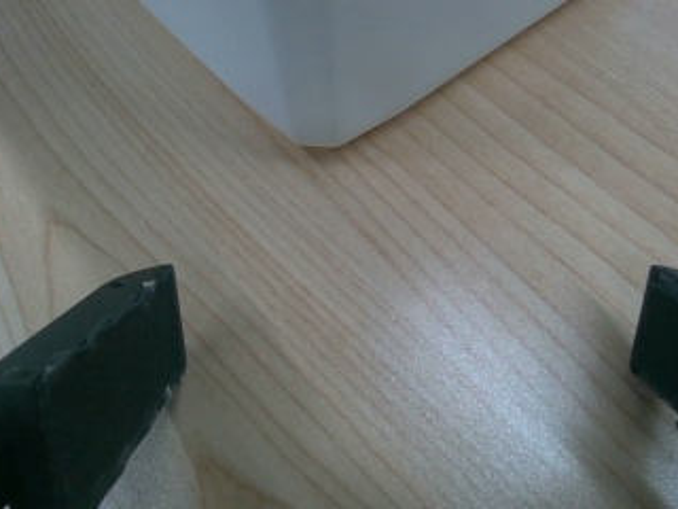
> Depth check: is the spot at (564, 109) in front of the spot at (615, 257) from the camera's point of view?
No.
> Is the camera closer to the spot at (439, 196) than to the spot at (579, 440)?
No.
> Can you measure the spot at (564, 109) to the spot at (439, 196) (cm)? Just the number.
4.7
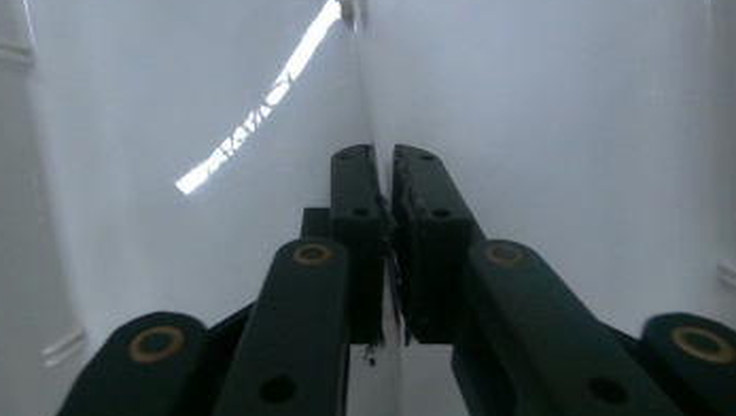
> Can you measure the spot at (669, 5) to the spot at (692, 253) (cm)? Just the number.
6.9
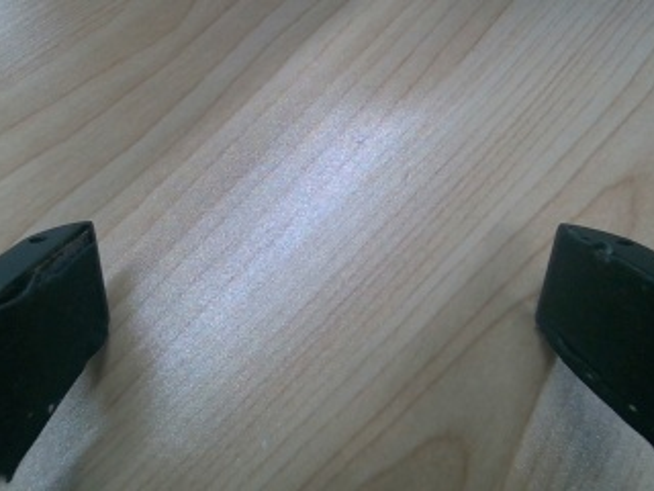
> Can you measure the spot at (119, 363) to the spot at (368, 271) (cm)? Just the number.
5.8
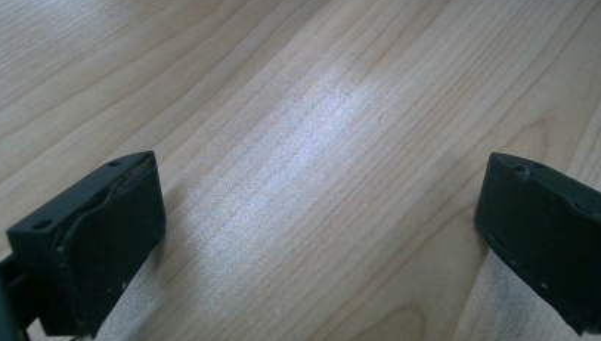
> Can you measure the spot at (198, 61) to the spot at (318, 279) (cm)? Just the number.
8.9
